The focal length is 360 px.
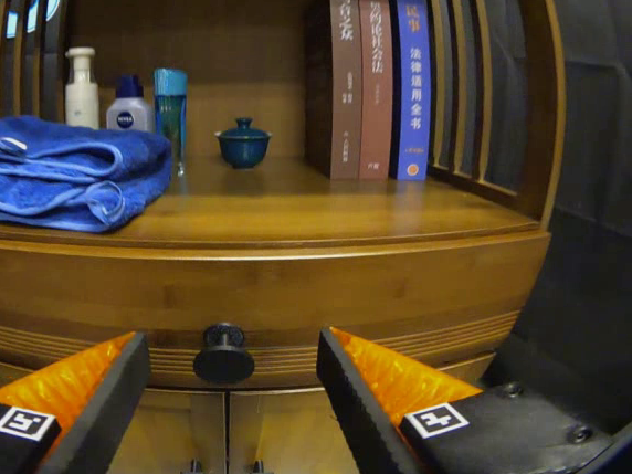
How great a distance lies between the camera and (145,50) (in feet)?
1.389

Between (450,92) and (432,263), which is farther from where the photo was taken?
(450,92)

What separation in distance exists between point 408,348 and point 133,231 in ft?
0.786

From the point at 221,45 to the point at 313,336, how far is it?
0.469 m

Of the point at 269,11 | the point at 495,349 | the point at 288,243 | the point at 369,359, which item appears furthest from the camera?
the point at 269,11

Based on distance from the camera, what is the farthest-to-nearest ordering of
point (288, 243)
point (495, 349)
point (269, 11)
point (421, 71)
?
point (269, 11) → point (421, 71) → point (495, 349) → point (288, 243)

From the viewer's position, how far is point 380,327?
10.66 inches

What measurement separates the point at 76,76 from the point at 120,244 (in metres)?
0.298

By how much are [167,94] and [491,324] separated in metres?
0.431

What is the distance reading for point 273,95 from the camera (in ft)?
1.655

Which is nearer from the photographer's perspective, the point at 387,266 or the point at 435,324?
the point at 387,266

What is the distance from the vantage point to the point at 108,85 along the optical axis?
43.0cm

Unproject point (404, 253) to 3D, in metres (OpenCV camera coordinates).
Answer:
(0.061, 0.014, 0.241)

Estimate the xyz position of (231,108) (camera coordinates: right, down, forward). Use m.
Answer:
(-0.122, -0.219, 0.497)

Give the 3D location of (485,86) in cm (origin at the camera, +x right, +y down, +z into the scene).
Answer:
(18.9, -16.8, 32.1)

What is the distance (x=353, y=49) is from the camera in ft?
1.155

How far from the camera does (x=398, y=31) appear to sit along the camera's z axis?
349mm

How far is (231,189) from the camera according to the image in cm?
34.5

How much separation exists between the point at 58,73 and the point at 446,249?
0.549m

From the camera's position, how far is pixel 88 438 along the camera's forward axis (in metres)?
0.068

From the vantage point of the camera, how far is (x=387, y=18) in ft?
1.119

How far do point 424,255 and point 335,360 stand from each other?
13.5 cm

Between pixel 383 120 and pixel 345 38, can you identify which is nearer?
pixel 345 38
